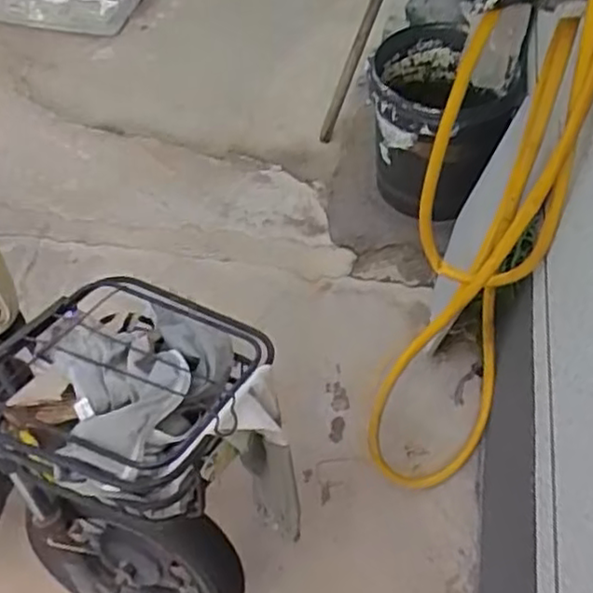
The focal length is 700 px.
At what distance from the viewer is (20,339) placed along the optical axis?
36.04 inches

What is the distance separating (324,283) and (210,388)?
0.906 meters

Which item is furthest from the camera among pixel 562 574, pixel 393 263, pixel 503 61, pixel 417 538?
pixel 393 263

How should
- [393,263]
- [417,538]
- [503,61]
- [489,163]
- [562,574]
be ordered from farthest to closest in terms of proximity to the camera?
[393,263] > [489,163] > [417,538] > [503,61] > [562,574]

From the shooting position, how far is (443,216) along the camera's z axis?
1657mm

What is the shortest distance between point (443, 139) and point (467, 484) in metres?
0.725

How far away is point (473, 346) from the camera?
1.634 m

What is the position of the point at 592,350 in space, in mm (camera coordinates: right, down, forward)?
(348, 63, 806)

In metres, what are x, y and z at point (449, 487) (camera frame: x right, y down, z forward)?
(0.314, 0.390, 1.432)

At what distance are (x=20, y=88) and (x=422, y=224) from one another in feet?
6.480

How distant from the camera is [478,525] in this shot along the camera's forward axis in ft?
4.507

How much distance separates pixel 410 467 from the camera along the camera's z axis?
4.790ft

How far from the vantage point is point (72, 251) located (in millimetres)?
1835

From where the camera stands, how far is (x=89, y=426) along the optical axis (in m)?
0.800

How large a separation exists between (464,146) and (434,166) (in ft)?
1.366

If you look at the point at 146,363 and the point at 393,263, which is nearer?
the point at 146,363

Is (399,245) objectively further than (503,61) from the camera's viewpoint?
Yes

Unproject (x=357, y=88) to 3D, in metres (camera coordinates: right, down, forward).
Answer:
(0.177, -0.605, 1.988)

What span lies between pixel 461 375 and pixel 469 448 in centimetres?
17.8

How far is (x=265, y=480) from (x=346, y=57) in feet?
4.227

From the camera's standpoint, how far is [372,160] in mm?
1883

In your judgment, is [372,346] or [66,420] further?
[372,346]

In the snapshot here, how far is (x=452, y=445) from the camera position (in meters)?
1.476
